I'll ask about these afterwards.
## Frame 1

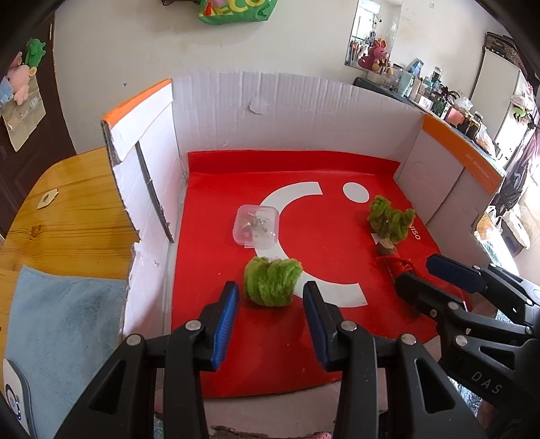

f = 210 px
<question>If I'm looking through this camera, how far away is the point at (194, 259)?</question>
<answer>approximately 14.6 centimeters</answer>
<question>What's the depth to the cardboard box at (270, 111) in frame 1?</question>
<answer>approximately 16.9 centimeters</answer>
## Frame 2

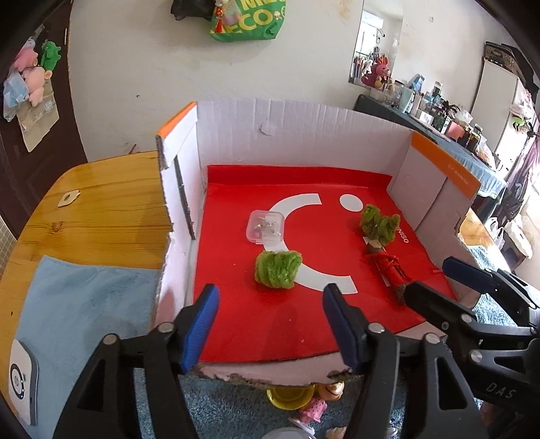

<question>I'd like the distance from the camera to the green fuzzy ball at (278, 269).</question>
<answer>approximately 14.7 centimeters</answer>
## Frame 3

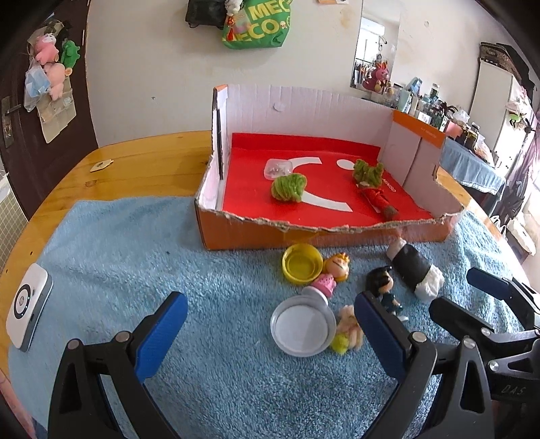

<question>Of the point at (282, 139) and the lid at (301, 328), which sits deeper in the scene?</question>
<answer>the point at (282, 139)</answer>
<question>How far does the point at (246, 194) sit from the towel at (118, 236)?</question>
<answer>approximately 14.4 centimeters</answer>
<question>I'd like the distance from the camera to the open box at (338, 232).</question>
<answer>approximately 13.5 centimeters</answer>
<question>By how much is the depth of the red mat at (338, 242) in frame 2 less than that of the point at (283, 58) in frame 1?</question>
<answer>59.1 centimeters</answer>
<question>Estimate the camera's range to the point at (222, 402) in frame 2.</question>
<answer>approximately 10.1 centimeters</answer>
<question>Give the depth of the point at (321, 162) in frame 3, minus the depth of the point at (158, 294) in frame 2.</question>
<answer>19.6 centimeters</answer>
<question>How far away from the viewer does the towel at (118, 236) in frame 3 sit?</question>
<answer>approximately 16.8 centimeters</answer>
